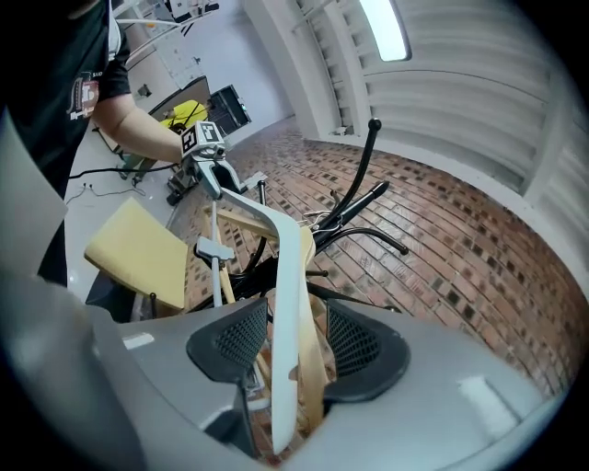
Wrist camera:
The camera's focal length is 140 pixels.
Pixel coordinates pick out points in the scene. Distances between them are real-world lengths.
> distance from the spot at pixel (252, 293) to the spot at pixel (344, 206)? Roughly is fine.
Estimated: 24cm.
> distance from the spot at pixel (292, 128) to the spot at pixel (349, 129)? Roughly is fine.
Estimated: 199cm.
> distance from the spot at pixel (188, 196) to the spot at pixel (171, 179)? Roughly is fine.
Estimated: 64cm.
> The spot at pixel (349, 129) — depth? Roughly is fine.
About 136cm from the camera.
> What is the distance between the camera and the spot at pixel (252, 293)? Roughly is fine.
I'd estimate 24cm.
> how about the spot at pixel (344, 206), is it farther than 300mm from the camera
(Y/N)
N
